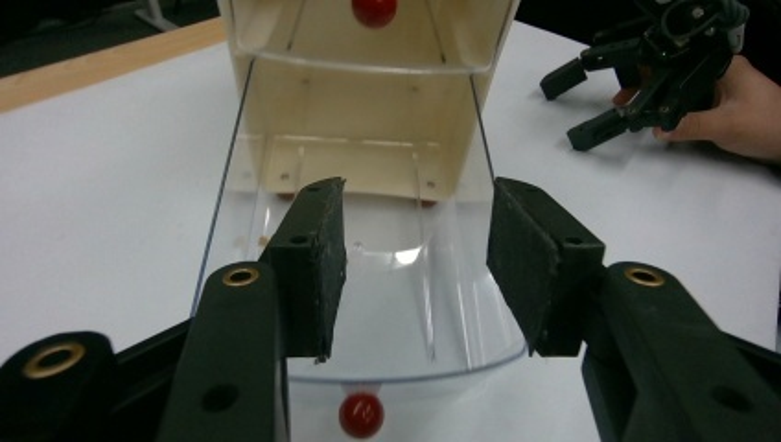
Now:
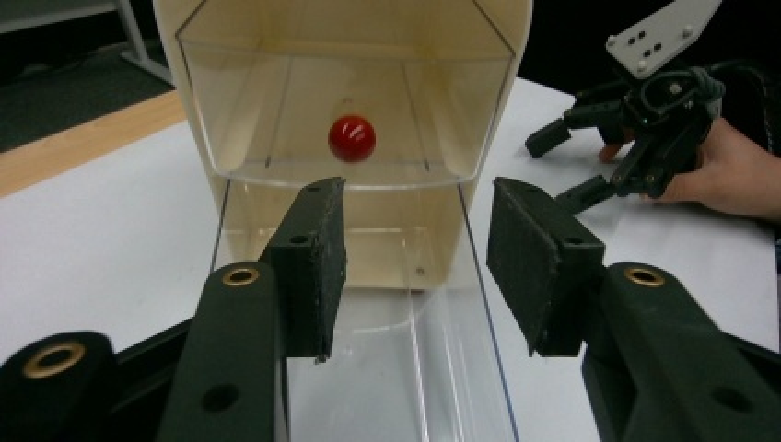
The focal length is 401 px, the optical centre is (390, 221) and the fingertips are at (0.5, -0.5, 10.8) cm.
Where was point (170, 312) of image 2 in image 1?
[181, 221]
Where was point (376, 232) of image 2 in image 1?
[388, 146]
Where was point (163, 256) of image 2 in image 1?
[177, 165]
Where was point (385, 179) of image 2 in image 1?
[402, 62]
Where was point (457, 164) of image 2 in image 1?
[472, 57]
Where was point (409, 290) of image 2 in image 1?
[420, 200]
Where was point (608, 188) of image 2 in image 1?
[621, 122]
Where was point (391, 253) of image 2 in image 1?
[402, 167]
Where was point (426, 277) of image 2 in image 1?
[436, 189]
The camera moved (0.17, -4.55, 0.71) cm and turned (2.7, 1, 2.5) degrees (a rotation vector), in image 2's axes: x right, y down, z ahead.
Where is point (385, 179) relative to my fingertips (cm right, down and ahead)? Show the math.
In image 1: (402, 62)
Lens distortion: small
With the camera's turn undone = (402, 62) rotated by (-2.7, -1, -2.5) degrees = (388, 83)
Shift in y = 83 - 179 = -96 px
Pixels from centre = 83 - 221 = -138 px
Depth = (focal length · move down - pixels from centre · move ahead) / shift = (401 · (-4.55) - (-138) · 0.71) / (-96) = (-1824.55 - (-97.98)) / (-96) = -1726.57 / (-96) = 18.0 cm
Right of the camera = (x - centre x) · depth / focal length = (385 - 390) · 18.0 / 401 = -0.2 cm
Down from the camera = (y - centre y) · depth / focal length = (179 - 221) · 18.0 / 401 = -1.9 cm
From the fingertips = (right, down, depth) - fingertips = (-0.2, -1.9, 18.0) - (0.5, -0.5, 10.8) = (-0.7, -1.4, 7.2) cm
Between the fingers? no
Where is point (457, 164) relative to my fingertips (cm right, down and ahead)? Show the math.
In image 1: (472, 57)
Lens distortion: small
With the camera's turn undone = (472, 57) rotated by (-2.7, -1, -2.5) degrees = (457, 76)
Shift in y = 76 - 164 = -88 px
Pixels from centre = 76 - 221 = -145 px
Depth = (focal length · move down - pixels from centre · move ahead) / shift = (401 · (-4.55) - (-145) · 0.71) / (-88) = (-1824.55 - (-102.95)) / (-88) = -1721.6 / (-88) = 19.6 cm
Right of the camera = (x - centre x) · depth / focal length = (457 - 390) · 19.6 / 401 = 3.3 cm
Down from the camera = (y - centre y) · depth / focal length = (164 - 221) · 19.6 / 401 = -2.8 cm
From the fingertips = (right, down, depth) - fingertips = (3.3, -2.8, 19.6) - (0.5, -0.5, 10.8) = (2.8, -2.3, 8.8) cm
Between the fingers? no
